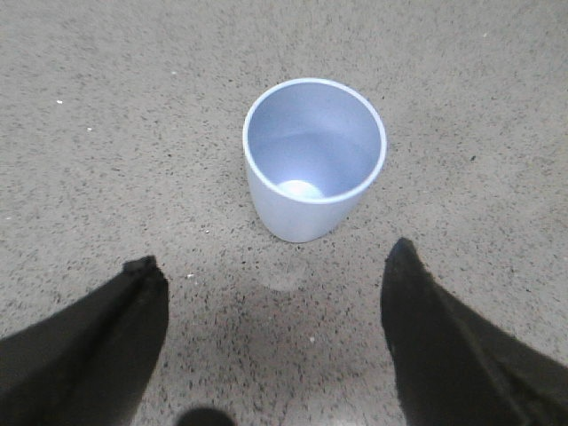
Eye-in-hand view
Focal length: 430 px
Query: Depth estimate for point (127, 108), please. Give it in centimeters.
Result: It's about 36.2 centimeters away.
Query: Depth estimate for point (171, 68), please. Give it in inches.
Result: 15.1 inches or so.
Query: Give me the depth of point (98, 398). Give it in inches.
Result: That's 3.1 inches.
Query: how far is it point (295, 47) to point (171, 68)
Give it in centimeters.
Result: Roughly 11.4 centimeters in a straight line.
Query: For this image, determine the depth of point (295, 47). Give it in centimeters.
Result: Somewhere near 40.3 centimeters.
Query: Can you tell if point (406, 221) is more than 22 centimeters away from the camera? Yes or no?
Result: Yes
